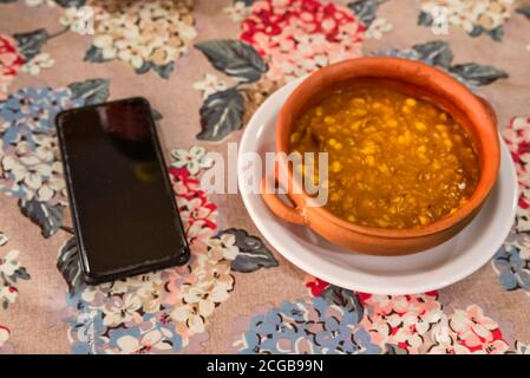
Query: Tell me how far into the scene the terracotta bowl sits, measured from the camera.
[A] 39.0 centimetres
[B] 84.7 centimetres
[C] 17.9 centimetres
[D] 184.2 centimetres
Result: B
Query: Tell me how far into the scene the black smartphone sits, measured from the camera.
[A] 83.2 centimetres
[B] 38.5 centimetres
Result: A
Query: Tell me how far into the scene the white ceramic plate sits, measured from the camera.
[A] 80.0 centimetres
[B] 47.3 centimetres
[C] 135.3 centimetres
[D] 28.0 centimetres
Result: A
